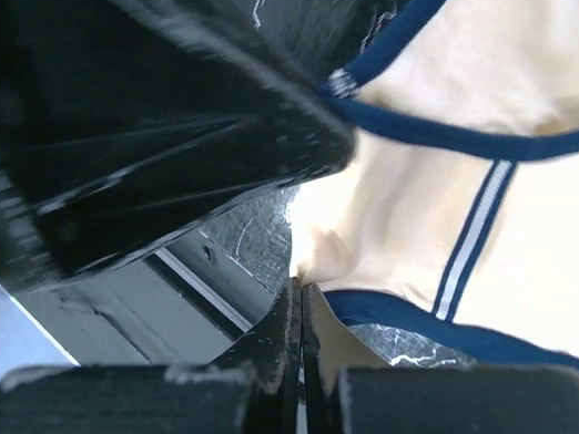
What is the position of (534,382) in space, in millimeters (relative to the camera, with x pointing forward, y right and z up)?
(32, 19, -13)

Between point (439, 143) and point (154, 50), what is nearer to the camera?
point (154, 50)

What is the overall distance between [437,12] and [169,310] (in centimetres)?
21.5

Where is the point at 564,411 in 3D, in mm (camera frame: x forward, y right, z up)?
(31, 21, -15)

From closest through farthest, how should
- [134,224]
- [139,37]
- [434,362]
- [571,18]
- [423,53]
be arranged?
[139,37], [134,224], [571,18], [423,53], [434,362]

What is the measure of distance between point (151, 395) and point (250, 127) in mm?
64

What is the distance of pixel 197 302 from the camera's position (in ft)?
0.852

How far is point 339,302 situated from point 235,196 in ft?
0.359

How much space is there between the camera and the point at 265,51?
8.3cm

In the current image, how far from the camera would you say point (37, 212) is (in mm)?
73

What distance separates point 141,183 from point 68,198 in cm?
1.4

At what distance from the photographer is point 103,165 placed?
8.0 cm

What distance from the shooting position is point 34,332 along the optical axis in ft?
1.131

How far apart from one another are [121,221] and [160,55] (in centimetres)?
3.8

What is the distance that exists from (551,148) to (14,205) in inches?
6.35

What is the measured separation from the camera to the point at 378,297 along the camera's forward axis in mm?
193

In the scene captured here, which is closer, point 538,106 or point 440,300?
point 538,106

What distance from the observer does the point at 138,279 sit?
0.275m

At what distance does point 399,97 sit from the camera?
171mm

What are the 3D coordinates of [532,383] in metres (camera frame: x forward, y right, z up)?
(0.032, 0.019, -0.013)

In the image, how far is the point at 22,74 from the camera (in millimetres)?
63

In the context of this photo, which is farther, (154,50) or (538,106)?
(538,106)

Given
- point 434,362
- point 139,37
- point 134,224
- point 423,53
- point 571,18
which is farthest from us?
point 434,362
